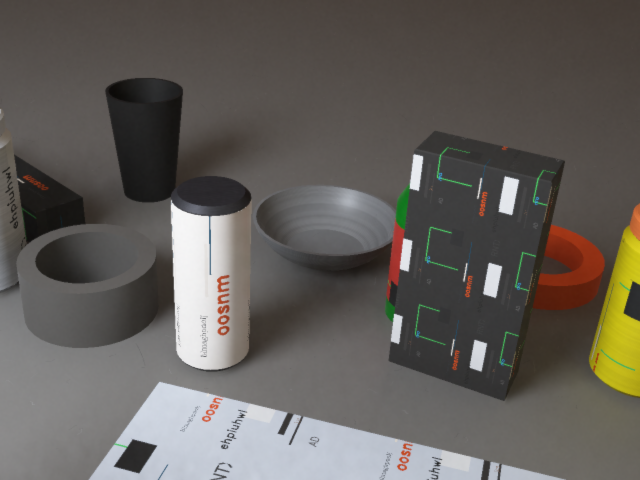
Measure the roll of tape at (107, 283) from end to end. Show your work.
Actual size: about 9.8 cm
Edge pixels: (21, 294), (156, 277)
Apparent size = sqrt((156 - 21)^2 + (294 - 277)^2) = 136 px
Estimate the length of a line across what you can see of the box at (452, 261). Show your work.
Actual size: about 9.2 cm
Edge pixels: (402, 250), (537, 281)
Apparent size = sqrt((537 - 402)^2 + (281 - 250)^2) = 139 px
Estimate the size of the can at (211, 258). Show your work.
Actual size: about 13.9 cm
Edge pixels: (211, 176), (211, 371)
Apparent size = 371 - 176 = 195 px
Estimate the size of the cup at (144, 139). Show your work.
Actual size: about 12.1 cm
Edge pixels: (144, 78), (144, 201)
Apparent size = 201 - 78 = 123 px
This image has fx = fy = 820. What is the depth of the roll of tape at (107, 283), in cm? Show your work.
Depth = focal length * actual size / apparent size = 820 * 9.8 / 136 = 59.1 cm
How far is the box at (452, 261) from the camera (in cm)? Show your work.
Depth = focal length * actual size / apparent size = 820 * 9.2 / 139 = 54.3 cm
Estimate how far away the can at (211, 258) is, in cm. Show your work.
Depth = focal length * actual size / apparent size = 820 * 13.9 / 195 = 58.5 cm
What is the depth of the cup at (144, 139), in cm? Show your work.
Depth = focal length * actual size / apparent size = 820 * 12.1 / 123 = 80.7 cm
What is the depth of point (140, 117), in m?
0.76
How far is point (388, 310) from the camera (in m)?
0.66
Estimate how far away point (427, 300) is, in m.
0.57
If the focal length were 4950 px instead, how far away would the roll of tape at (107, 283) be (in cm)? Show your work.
Depth = focal length * actual size / apparent size = 4950 * 9.8 / 136 = 356.7 cm
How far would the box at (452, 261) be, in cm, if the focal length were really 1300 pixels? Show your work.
Depth = focal length * actual size / apparent size = 1300 * 9.2 / 139 = 86.0 cm
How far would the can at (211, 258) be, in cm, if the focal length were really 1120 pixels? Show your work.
Depth = focal length * actual size / apparent size = 1120 * 13.9 / 195 = 79.8 cm
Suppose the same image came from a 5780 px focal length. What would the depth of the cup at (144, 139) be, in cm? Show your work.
Depth = focal length * actual size / apparent size = 5780 * 12.1 / 123 = 568.6 cm
